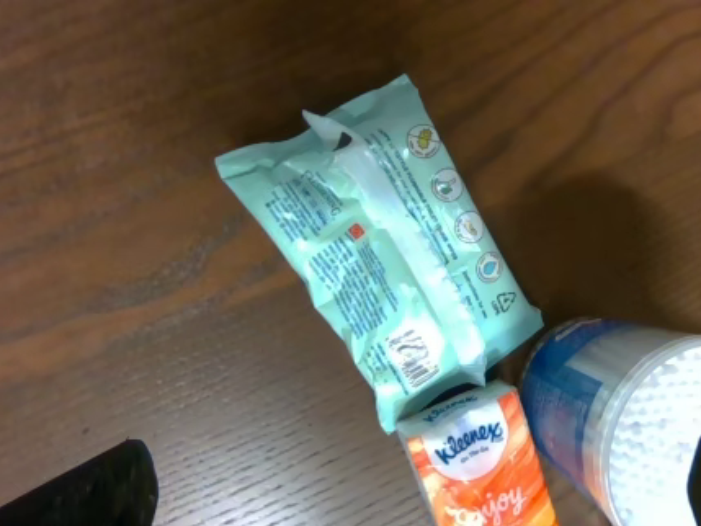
Operator: Ignoring left-right and up-down, how far ahead of the fingers along the gripper's pointing direction is the round swab tub at [680, 435]? Report lengths in mm. Digits only.
Robot: 71
Operator: Would the hand remain short of the orange Kleenex pack at [484, 481] following a 200 mm forward move along its axis? True or false?
Robot: False
Operator: Operator question: how far should I jog the arm left/right and up/down to center on the mint soft pack at [378, 245]? Report lengths in mm.
Robot: left by 14 and up by 1
Operator: Sideways adjustment for the orange Kleenex pack at [484, 481]? Report lengths in mm.
Robot: right by 28
Operator: find the forward offset of the mint soft pack at [378, 245] from the fingertips along the tool axis
Report lengths in mm. Digits only.
Robot: 125
